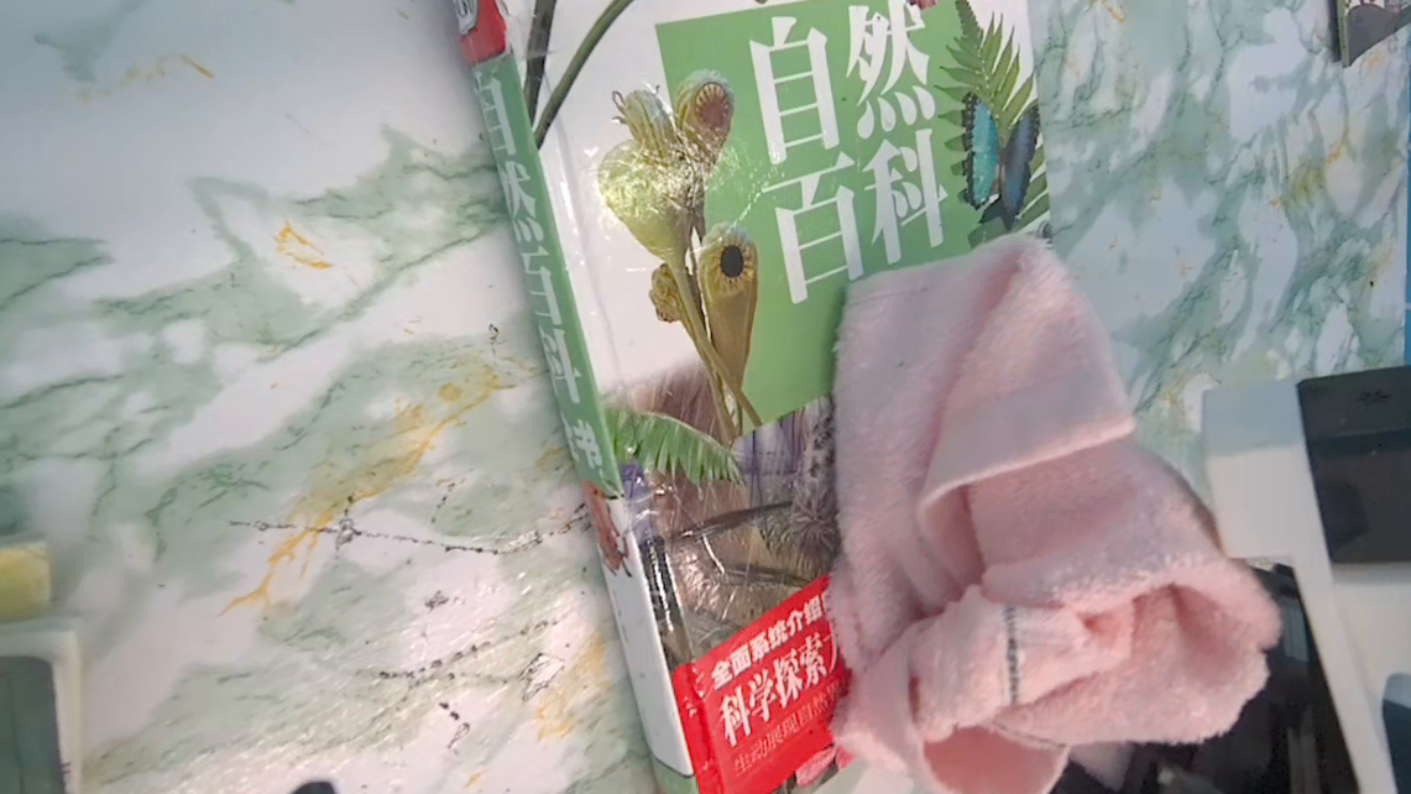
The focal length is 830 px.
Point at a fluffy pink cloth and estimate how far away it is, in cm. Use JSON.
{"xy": [1045, 614], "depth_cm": 20.0}
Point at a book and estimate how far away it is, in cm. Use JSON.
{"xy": [748, 26], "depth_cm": 21.9}
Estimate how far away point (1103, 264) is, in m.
0.358
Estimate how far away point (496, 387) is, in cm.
21.1
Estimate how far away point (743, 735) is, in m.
0.234
